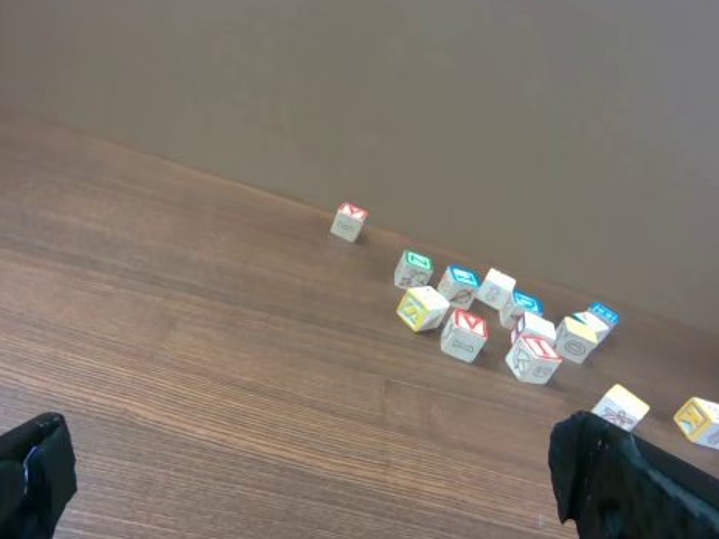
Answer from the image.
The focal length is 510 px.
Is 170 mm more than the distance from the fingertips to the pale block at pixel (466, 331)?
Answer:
No.
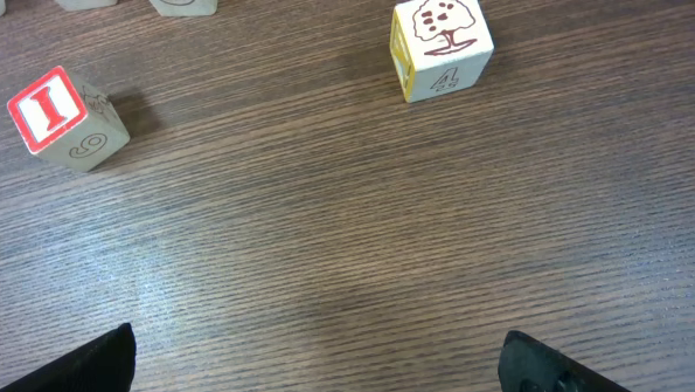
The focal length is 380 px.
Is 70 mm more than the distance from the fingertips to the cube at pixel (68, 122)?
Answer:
No.
